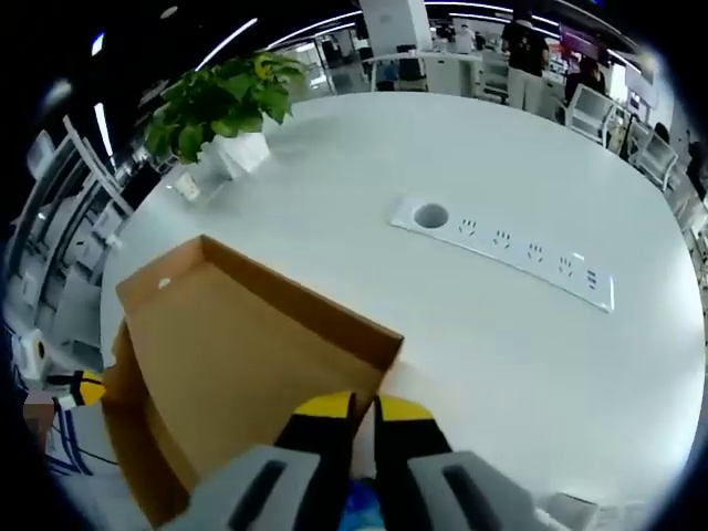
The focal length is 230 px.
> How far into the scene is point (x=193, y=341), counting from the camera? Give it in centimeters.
approx. 17.3 cm
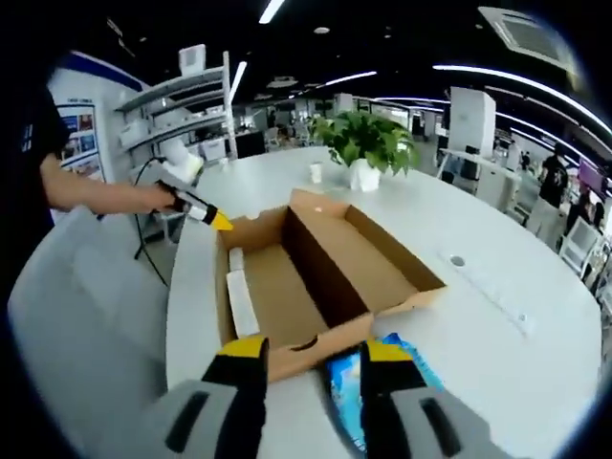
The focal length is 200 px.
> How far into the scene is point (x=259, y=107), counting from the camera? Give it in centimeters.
approx. 505.9 cm
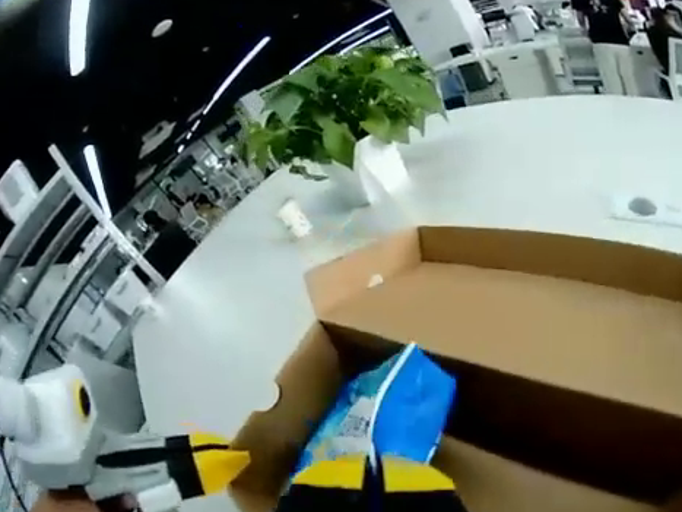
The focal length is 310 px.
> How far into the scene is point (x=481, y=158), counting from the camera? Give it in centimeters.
approx. 52.2 cm
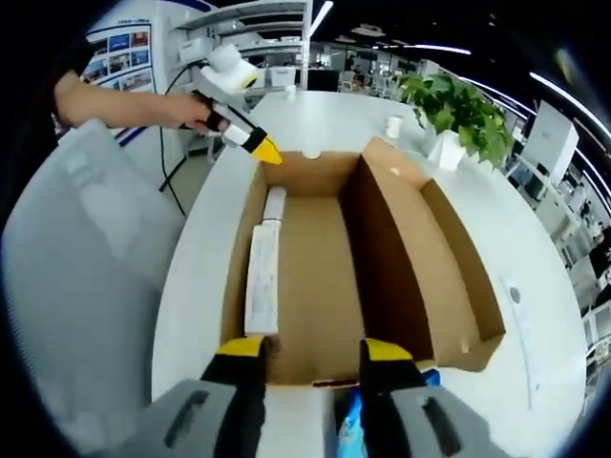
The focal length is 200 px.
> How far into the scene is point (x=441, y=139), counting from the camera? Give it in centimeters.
approx. 43.4 cm
